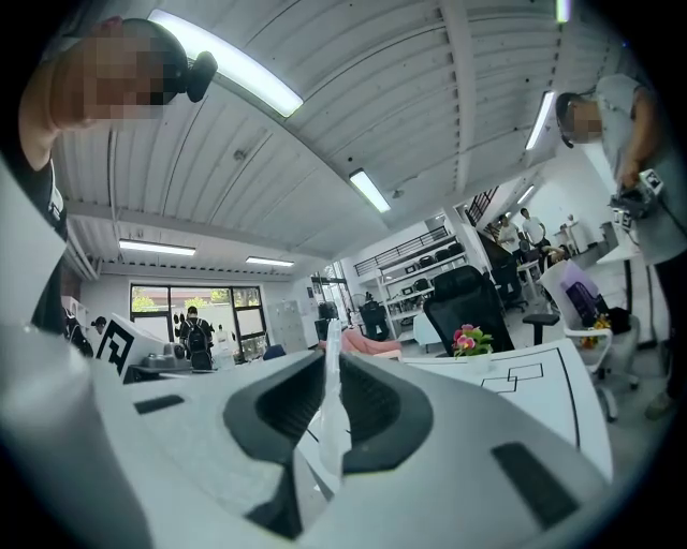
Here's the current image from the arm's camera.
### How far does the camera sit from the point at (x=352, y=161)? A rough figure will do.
193 cm

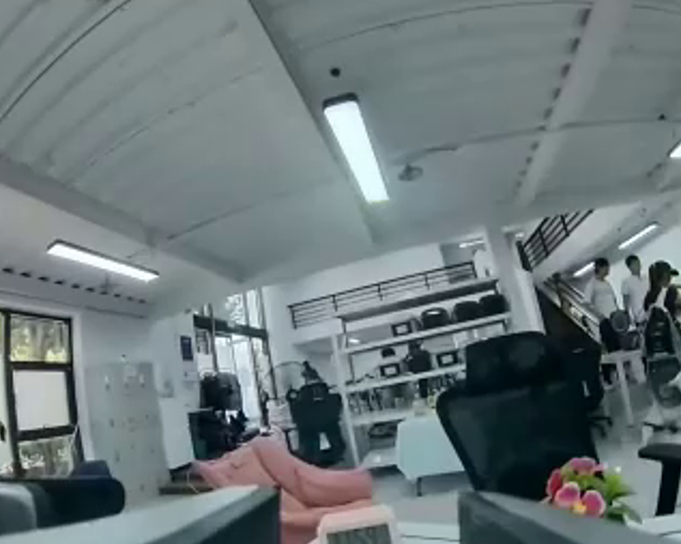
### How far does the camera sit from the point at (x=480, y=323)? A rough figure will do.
312 cm

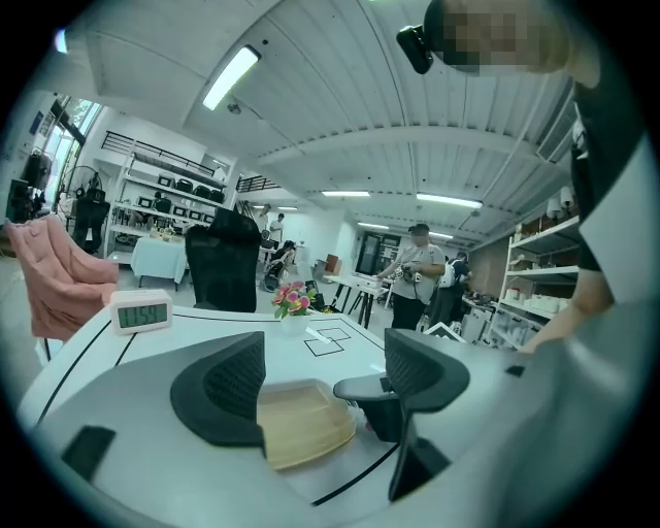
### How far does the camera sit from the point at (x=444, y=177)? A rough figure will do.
227 cm

